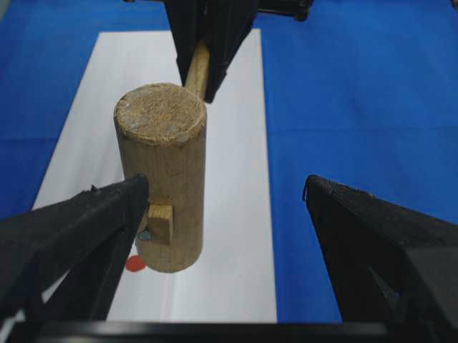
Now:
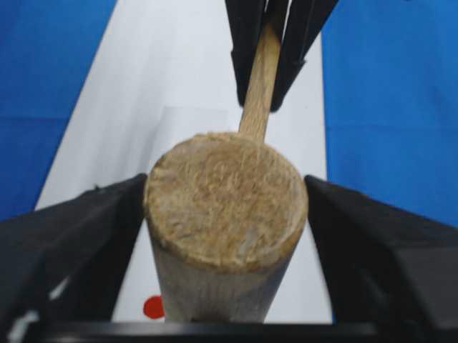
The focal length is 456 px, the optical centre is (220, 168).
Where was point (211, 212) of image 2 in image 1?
[151, 117]
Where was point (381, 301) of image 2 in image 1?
on the gripper
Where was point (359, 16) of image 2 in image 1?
[293, 47]
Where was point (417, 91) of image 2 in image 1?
[340, 101]
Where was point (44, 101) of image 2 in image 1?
[35, 126]
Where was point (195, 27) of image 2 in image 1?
[159, 62]
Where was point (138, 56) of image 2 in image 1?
[113, 87]
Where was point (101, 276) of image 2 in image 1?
on the gripper
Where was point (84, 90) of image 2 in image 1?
[69, 116]
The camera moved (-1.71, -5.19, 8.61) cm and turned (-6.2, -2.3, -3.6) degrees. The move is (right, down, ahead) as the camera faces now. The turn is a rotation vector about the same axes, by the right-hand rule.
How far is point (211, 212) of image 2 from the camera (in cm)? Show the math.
Match in image 1: (151, 117)
Lens distortion: small
With the camera's turn undone = (151, 117) rotated by (6.2, 2.3, 3.6) degrees = (173, 63)
Disparity in y = 63 − 212 = -149 px
Pixels from centre = 63 − 168 = -105 px
Depth = (focal length × move down − pixels from centre × move ahead) ÷ disparity = (456 × (-5.19) − (-105) × 8.61) ÷ (-149) = (-2366.64 − (-904.05)) ÷ (-149) = -1462.59 ÷ (-149) = 9.8 cm
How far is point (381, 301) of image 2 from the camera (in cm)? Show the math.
Match in image 1: it moves with the camera, so can't triangulate
Depth ≈ 12.3 cm
